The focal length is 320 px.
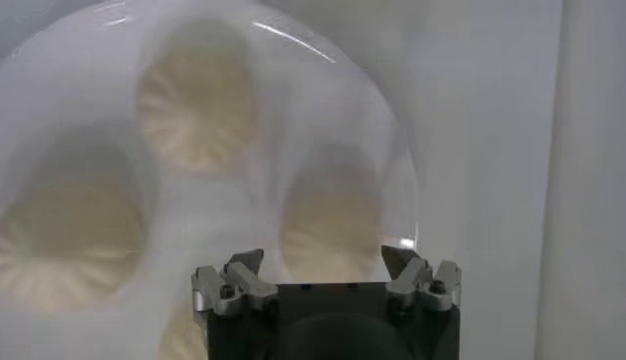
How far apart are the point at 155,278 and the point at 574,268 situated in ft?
1.36

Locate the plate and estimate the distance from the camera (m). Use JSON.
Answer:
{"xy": [58, 72], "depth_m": 0.199}

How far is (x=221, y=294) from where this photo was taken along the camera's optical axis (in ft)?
0.49

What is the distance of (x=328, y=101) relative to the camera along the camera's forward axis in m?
0.25

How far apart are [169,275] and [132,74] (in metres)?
0.14

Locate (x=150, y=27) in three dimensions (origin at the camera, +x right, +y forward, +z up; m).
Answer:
(-0.108, 0.208, 0.103)

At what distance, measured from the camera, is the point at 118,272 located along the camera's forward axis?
222 mm

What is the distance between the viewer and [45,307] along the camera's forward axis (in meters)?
0.21

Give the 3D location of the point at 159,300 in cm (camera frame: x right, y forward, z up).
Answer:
(-11.6, 23.8, -8.6)

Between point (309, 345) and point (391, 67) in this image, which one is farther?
point (391, 67)

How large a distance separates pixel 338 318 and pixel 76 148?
20.3 centimetres

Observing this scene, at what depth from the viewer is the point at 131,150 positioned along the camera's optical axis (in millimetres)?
225

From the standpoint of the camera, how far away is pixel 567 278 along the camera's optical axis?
0.34m

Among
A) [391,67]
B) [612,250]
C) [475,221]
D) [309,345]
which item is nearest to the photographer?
[309,345]

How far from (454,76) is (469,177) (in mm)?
93

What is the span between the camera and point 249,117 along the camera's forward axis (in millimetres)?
242

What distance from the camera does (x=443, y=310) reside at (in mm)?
150
